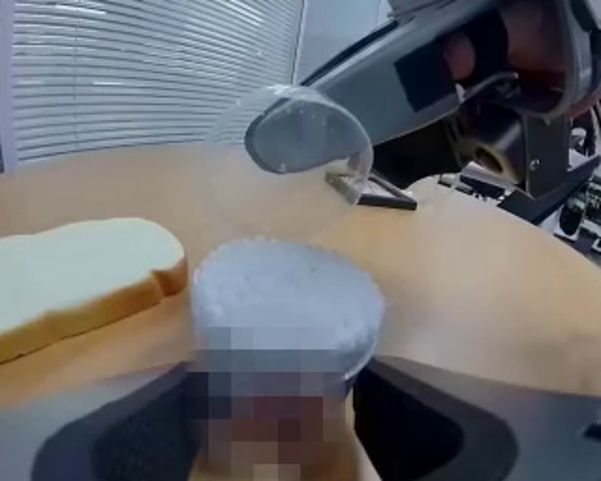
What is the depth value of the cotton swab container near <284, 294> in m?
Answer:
0.075m
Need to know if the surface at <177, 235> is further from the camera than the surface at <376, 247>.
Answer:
no
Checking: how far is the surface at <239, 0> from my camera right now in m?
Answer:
0.741m
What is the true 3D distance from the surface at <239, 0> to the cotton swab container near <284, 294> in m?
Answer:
1.071m
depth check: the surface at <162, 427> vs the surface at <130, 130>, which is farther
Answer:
the surface at <130, 130>
